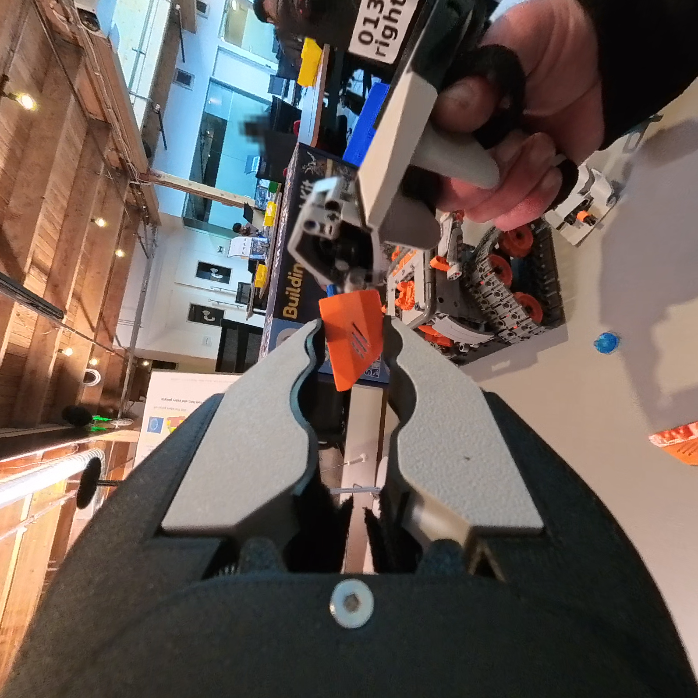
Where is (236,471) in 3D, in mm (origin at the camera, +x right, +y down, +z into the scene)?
(-23, 25, 72)

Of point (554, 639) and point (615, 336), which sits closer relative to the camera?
point (554, 639)

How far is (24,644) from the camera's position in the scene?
48 mm

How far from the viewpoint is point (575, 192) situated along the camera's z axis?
12.16 inches

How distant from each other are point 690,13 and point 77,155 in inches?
262.44

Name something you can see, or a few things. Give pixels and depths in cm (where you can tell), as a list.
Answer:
- tracked vehicle model (495, 297): 30.8 cm
- printed kit box (295, 270)
- table (672, 265): 23.7 cm
- blue round stud (606, 342): 26.2 cm

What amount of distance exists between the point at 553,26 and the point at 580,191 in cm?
18.0

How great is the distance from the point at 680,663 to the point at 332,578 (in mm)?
47

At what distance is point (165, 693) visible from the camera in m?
0.041

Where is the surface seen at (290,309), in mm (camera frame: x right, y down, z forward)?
(-74, -49, 458)

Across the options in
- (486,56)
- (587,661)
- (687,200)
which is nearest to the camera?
(587,661)

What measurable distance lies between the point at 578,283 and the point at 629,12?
182mm

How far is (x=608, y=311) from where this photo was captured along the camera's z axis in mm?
272

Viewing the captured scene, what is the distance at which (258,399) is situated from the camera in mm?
92

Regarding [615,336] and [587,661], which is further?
[615,336]

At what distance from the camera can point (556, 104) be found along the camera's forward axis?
0.605 ft

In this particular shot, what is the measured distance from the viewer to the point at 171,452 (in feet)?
0.253

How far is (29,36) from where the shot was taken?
3.753m
